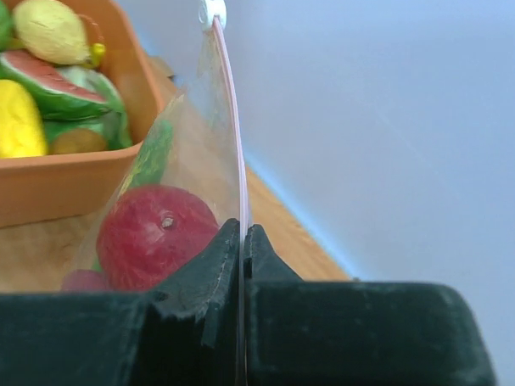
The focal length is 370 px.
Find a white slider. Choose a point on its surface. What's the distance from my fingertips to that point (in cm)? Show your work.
Where the fingertips would meet: pixel (243, 229), depth ≈ 14.9 cm
White slider: pixel (213, 8), depth ≈ 16.4 cm
Ahead = object depth - fingertip depth = 16.4 - 14.9 = 1.5 cm
Right of the fingertips ≈ -1.5 cm
Down from the fingertips ≈ -9.8 cm
Distance = sqrt(ahead^2 + right^2 + down^2) = sqrt(1.5^2 + (-1.5)^2 + (-9.8)^2) = 10.0 cm
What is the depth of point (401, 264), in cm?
60.9
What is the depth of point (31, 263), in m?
0.405
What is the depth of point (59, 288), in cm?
40.3
